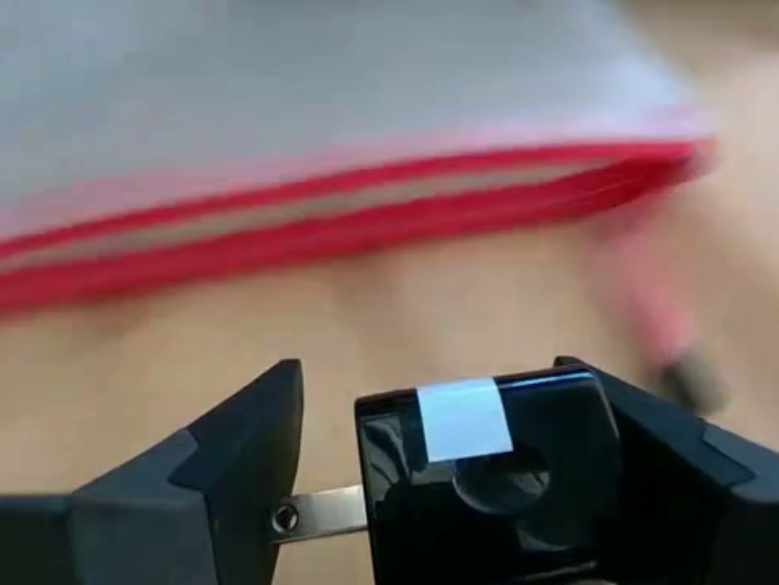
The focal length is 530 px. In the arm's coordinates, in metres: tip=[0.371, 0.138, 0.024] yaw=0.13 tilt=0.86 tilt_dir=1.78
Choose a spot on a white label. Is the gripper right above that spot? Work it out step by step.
White label: at (464, 421)
Spot straight below the gripper: (433, 432)
Offset right in the image ≈ 0.004 m
Offset up in the image ≈ -0.017 m (measured parallel to the ground, though from here the point appears above the landing spot)
Image right, in the arm's axes = (cos(yaw), sin(yaw)) = (cos(0.13), sin(0.13)) = (0.992, 0.130)
Image up, in the arm's axes = (-sin(yaw), cos(yaw)) = (-0.130, 0.992)
Move = offset right · image right + offset up · image up = 0.004 · (0.992, 0.130) + (-0.017) · (-0.130, 0.992) = (0.006, -0.016) m
New position = tip + move = (0.371, 0.138) + (0.006, -0.016) = (0.377, 0.122) m
Length of the move = √(0.006² + (-0.016)²) = 0.017 m
Lined up (within 0.02 m)? 0.017 < 0.02, so yes
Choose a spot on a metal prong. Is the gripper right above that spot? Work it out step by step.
Metal prong: at (323, 512)
Spot straight below the gripper: (433, 432)
Offset right in the image ≈ -0.018 m
Offset up in the image ≈ -0.027 m
Image right, in the arm's axes = (cos(yaw), sin(yaw)) = (cos(0.13), sin(0.13)) = (0.992, 0.130)
Image up, in the arm's axes = (-sin(yaw), cos(yaw)) = (-0.130, 0.992)
Move = offset right · image right + offset up · image up = -0.018 · (0.992, 0.130) + (-0.027) · (-0.130, 0.992) = (-0.014, -0.029) m
New position = tip + move = (0.371, 0.138) + (-0.014, -0.029) = (0.357, 0.109) m
Length of the move = √((-0.014)² + (-0.029)²) = 0.032 m
Lined up (within 0.02 m)? 0.032 ≥ 0.02, so no
